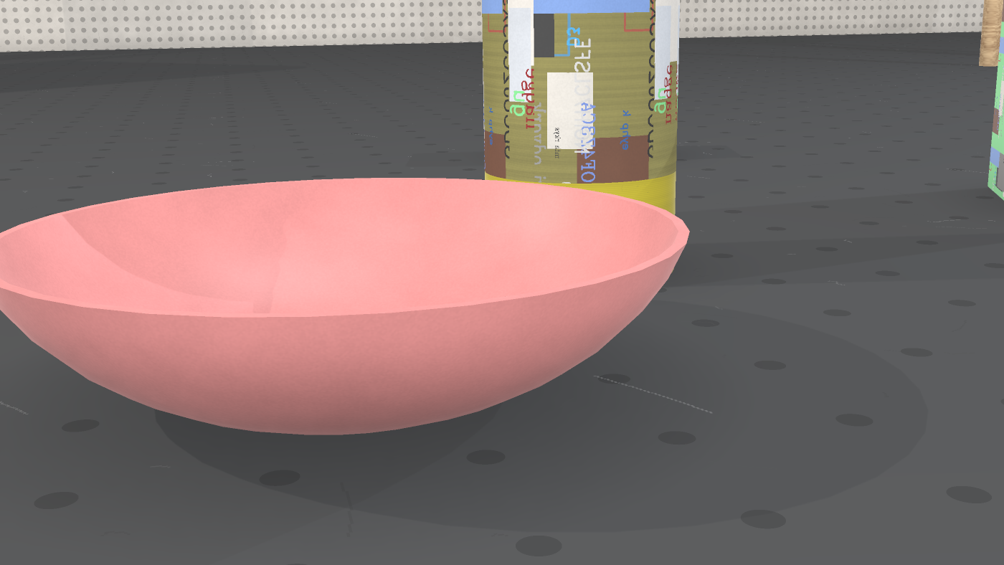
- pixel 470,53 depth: 247.7 centimeters
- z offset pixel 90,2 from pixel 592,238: 254.5 centimeters
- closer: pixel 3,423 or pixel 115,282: Pixel 3,423
